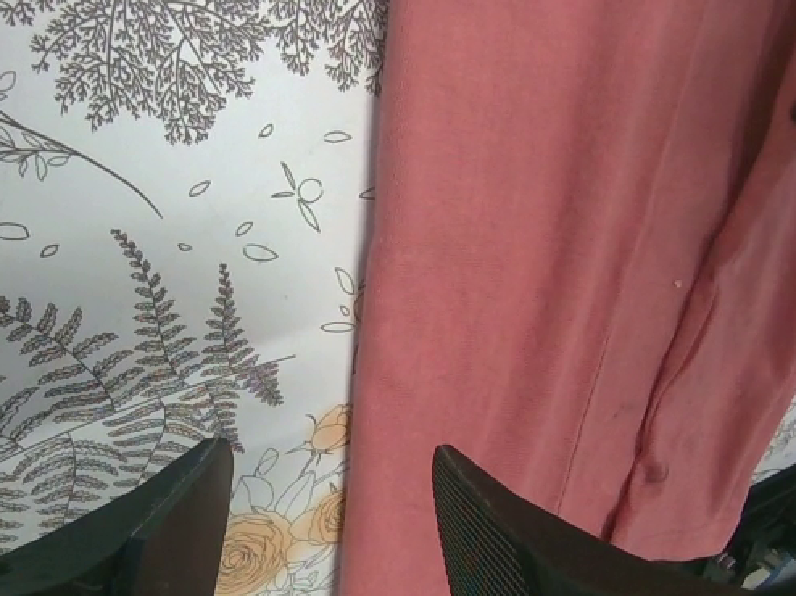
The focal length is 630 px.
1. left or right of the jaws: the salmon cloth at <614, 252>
right
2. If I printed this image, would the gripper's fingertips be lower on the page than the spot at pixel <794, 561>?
no
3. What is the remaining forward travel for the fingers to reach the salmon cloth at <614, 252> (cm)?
9.5 cm
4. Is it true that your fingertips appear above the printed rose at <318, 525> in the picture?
yes
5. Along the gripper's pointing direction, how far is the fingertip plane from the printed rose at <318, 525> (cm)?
2.3 cm
